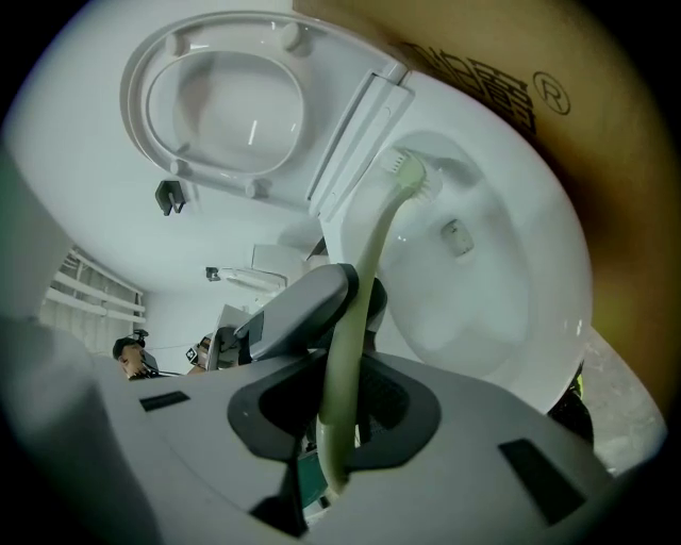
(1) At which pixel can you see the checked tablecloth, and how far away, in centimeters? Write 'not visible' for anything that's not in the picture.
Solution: not visible
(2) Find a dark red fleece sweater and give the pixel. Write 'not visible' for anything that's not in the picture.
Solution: not visible
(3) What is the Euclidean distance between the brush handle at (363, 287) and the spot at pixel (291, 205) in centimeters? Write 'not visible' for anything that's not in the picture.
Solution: In the real scene, the brush handle at (363, 287) and the spot at pixel (291, 205) are separated by 38.9cm, point to point.
